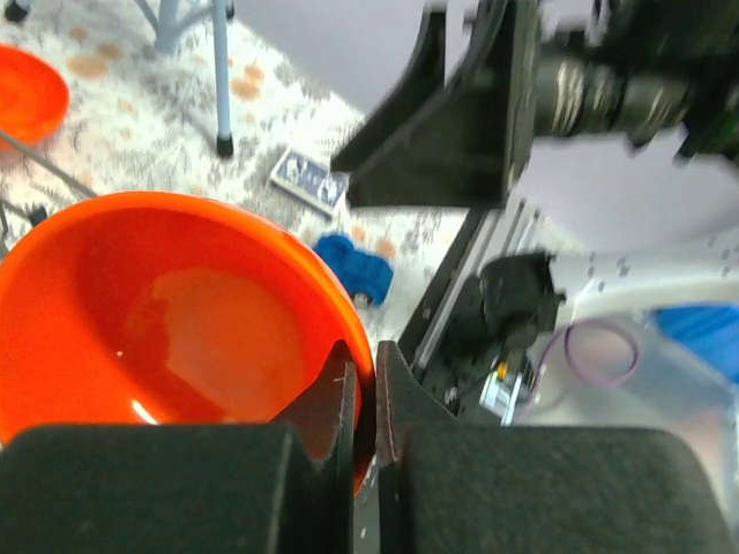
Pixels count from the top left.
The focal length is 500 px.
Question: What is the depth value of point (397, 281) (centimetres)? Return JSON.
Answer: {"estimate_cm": 60.4}

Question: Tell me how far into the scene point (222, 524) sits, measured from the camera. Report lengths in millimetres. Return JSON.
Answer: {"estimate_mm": 30}

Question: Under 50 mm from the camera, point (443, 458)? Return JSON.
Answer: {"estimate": true}

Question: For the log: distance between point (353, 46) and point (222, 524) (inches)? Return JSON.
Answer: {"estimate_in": 30.8}

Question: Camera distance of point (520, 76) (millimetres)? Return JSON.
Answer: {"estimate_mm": 221}

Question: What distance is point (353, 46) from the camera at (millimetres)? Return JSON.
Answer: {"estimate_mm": 728}

